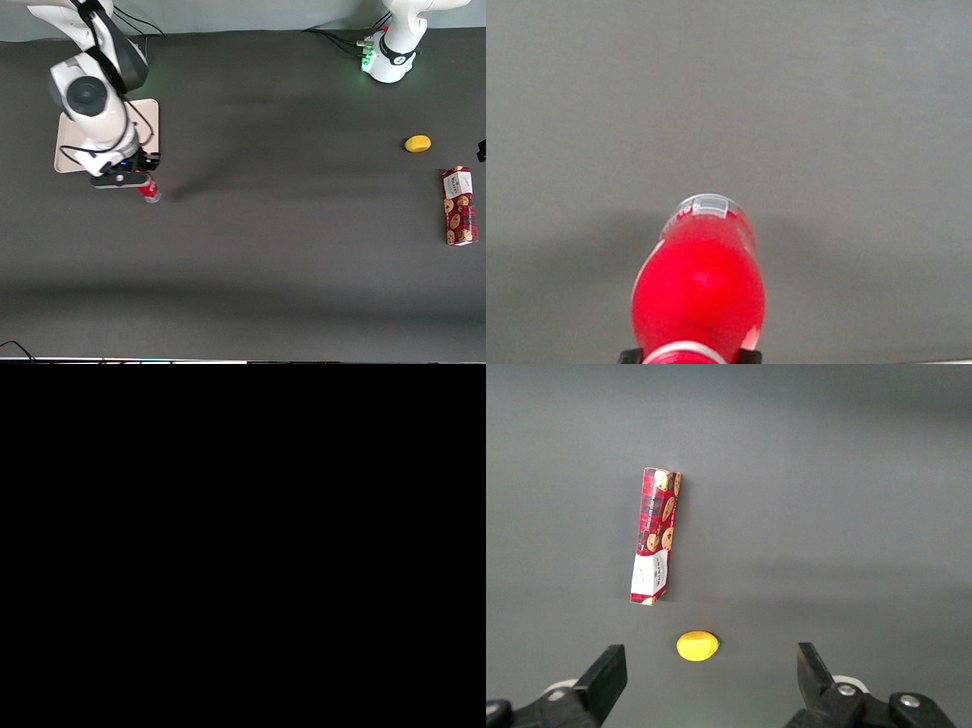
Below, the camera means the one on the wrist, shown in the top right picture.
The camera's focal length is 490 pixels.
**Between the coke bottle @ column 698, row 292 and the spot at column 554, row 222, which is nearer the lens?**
coke bottle @ column 698, row 292

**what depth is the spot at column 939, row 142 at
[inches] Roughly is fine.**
17

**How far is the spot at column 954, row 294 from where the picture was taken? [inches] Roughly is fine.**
17

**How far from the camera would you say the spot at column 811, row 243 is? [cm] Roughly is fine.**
42

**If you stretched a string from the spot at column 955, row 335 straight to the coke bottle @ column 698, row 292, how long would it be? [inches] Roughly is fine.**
15

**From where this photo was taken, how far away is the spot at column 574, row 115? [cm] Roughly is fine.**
38

